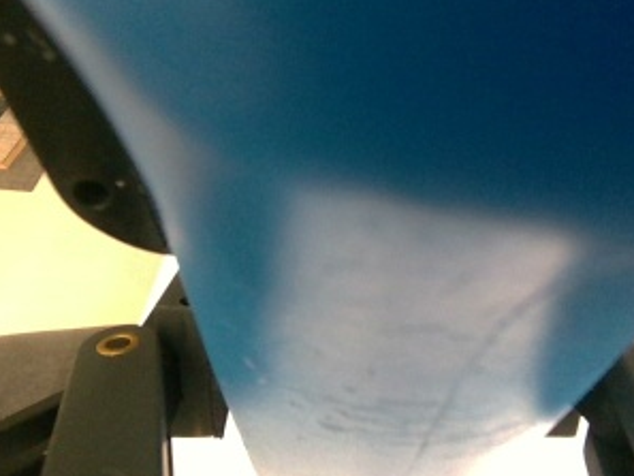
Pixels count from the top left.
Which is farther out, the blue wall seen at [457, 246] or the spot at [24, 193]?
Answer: The spot at [24, 193]
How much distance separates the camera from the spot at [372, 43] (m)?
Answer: Around 0.035 m
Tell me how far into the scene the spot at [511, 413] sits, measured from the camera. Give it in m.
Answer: Around 0.069 m
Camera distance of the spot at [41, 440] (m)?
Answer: Around 0.066 m
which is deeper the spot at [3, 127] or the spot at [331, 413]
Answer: The spot at [3, 127]
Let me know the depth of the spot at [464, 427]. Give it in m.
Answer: Around 0.071 m
